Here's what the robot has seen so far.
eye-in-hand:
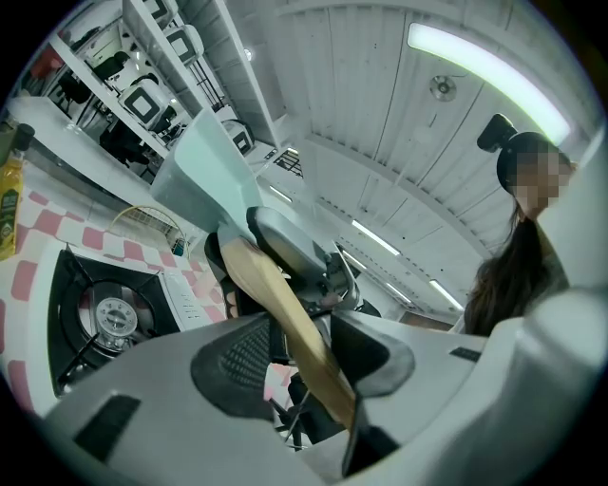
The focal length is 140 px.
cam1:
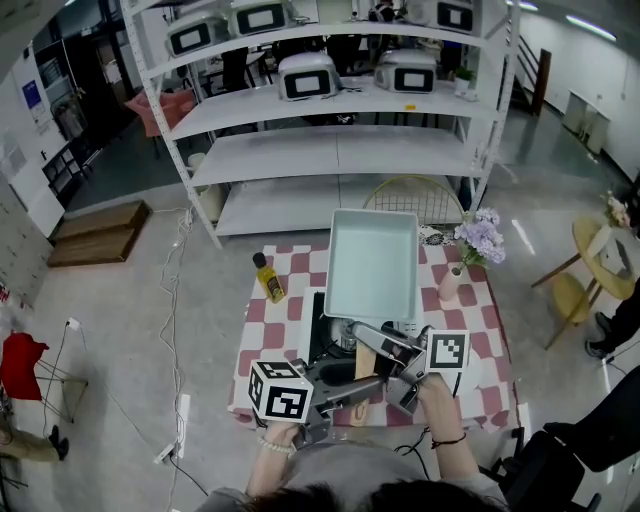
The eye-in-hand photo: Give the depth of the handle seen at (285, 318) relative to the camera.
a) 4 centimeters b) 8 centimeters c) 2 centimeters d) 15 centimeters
b)
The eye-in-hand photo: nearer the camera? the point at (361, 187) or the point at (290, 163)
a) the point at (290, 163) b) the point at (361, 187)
b)
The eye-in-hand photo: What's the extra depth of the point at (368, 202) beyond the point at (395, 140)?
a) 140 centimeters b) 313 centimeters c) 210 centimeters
a)
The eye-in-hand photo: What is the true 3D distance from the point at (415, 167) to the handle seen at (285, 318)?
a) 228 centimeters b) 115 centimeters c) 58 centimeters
a)
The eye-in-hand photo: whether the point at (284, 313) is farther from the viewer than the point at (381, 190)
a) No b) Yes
a)
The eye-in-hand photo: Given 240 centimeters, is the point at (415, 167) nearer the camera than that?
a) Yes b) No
a)
